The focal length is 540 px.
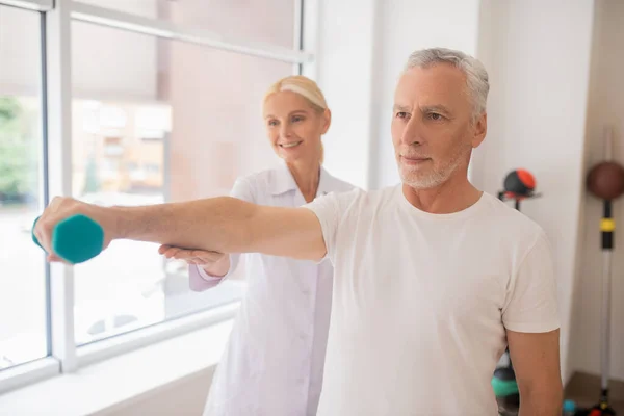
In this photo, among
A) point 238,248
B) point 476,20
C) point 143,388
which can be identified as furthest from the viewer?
point 476,20

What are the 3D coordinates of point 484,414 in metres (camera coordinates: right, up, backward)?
(0.37, -0.45, -1.17)

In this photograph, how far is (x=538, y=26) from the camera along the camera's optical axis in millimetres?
3014

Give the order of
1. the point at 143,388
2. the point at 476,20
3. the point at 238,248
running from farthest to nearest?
the point at 476,20
the point at 143,388
the point at 238,248

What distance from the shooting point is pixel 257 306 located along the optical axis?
5.73ft

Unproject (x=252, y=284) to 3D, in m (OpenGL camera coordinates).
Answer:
(-0.19, -0.25, -1.76)

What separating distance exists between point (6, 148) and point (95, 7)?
627 mm

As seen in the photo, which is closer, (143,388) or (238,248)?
(238,248)

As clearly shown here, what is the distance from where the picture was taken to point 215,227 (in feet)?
3.29

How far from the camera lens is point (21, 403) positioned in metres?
1.87

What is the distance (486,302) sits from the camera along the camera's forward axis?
1.14 m

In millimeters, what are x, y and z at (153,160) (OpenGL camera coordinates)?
(-797, 238, -2719)

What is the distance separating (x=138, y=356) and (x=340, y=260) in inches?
58.2

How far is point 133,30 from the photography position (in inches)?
93.4

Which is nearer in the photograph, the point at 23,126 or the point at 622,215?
the point at 23,126

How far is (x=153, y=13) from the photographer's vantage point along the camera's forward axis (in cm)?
249

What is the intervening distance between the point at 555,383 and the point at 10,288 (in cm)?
193

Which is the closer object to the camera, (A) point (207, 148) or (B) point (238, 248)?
(B) point (238, 248)

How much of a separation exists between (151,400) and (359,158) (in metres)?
1.76

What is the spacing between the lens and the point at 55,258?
2.48 ft

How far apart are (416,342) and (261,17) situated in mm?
2561

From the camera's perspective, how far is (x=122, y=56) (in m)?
2.43

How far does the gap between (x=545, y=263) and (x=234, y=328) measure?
3.35 feet
